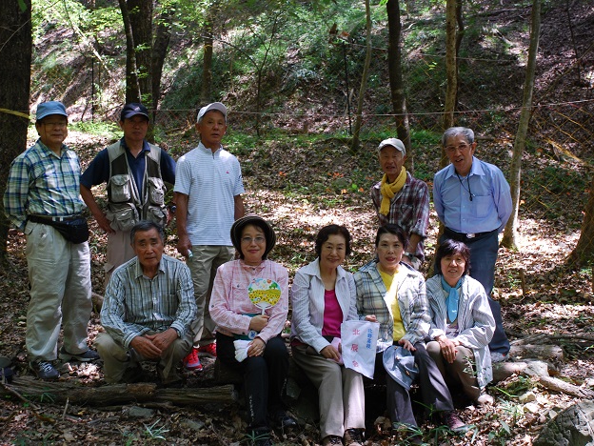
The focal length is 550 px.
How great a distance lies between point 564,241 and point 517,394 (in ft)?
16.2

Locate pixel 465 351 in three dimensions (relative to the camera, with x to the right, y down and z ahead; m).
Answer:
(1.12, 0.85, 3.64)

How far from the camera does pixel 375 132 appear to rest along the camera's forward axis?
12.7 metres

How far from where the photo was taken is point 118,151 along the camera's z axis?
414cm

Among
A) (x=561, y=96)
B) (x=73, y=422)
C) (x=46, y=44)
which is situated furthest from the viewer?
(x=46, y=44)

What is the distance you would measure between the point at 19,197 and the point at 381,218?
8.88ft

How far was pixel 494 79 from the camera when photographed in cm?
1338

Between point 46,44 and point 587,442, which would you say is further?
point 46,44

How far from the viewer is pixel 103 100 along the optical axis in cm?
1777

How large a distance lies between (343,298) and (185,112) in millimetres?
13673

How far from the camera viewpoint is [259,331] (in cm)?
364

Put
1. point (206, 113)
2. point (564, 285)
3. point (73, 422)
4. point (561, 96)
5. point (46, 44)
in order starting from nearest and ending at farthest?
point (73, 422), point (206, 113), point (564, 285), point (561, 96), point (46, 44)

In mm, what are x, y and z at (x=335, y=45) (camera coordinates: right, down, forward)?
(1101, -5079, 15655)

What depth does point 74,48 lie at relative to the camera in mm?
20171

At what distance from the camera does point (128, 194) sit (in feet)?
13.4

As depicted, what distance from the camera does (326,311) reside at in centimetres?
376

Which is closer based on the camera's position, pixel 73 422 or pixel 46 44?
pixel 73 422

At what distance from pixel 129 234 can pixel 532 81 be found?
5.93 meters

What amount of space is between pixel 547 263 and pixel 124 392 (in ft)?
18.5

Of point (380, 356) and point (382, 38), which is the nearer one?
point (380, 356)

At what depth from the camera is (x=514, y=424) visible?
134 inches

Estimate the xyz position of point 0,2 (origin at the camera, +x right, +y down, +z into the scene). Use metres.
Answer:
(-3.39, -2.52, 6.19)

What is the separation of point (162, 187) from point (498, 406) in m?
2.90
